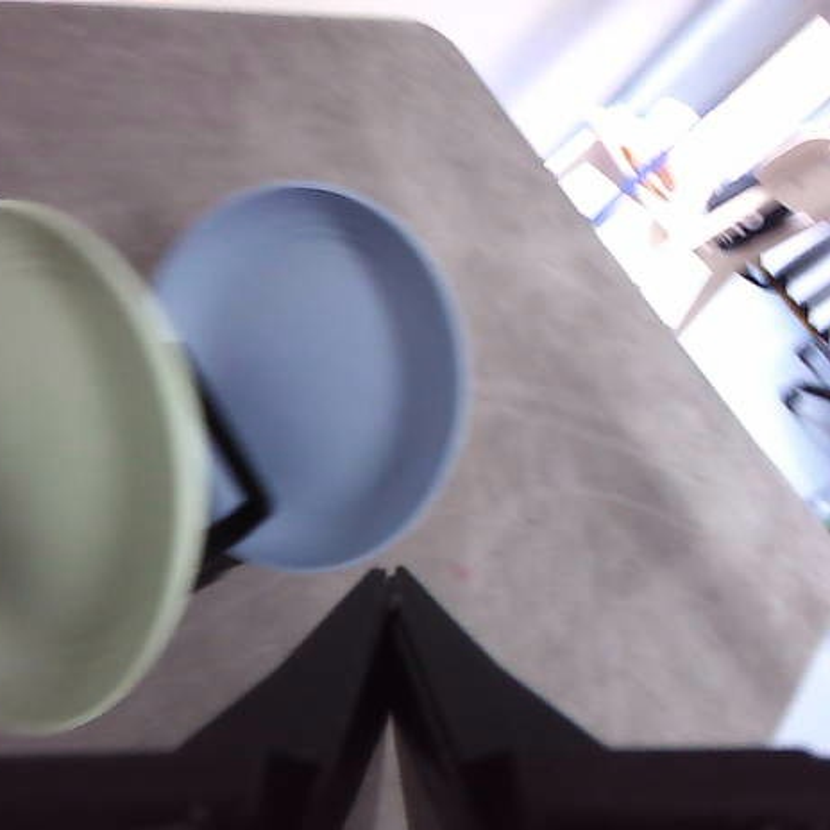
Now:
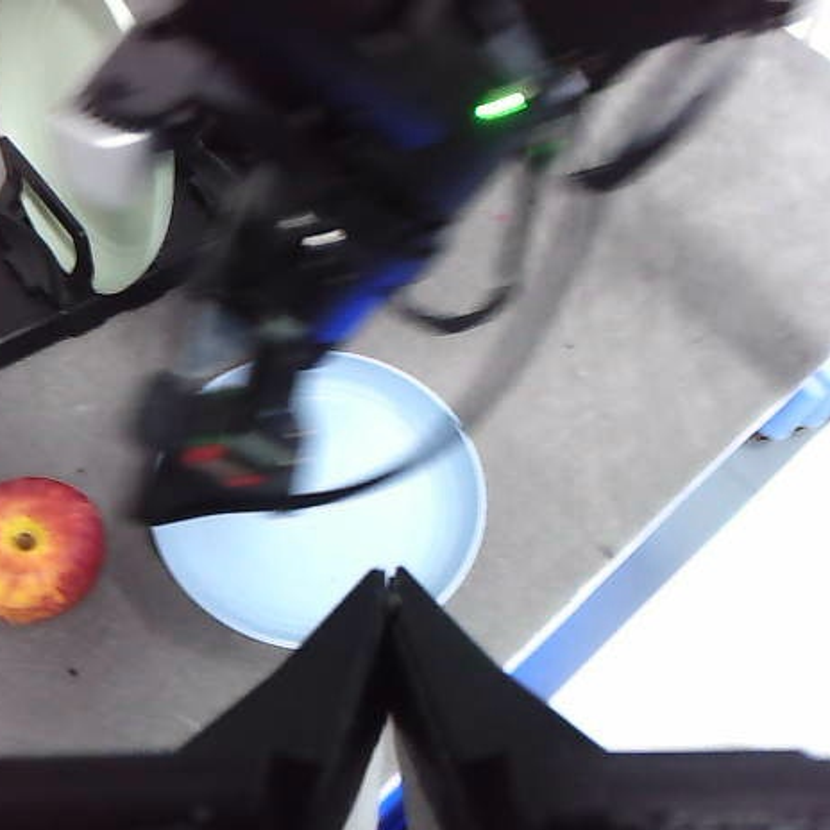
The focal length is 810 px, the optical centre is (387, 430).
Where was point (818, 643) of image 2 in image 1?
out of view
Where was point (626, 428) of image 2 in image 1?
out of view
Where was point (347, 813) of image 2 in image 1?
on the gripper
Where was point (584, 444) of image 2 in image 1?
out of view
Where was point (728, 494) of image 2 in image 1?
out of view
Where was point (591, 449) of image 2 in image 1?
out of view
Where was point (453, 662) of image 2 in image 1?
on the gripper
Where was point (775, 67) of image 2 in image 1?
[690, 420]
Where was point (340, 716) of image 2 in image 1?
on the gripper
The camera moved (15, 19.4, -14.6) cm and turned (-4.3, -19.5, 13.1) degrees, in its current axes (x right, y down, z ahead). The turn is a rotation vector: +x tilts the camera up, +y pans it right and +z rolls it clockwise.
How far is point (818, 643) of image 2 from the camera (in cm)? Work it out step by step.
Match in image 1: out of view, so can't triangulate
Estimated depth ≈ 50.1 cm
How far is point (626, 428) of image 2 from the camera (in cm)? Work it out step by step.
Match in image 1: out of view, so can't triangulate
Estimated depth ≈ 55.8 cm
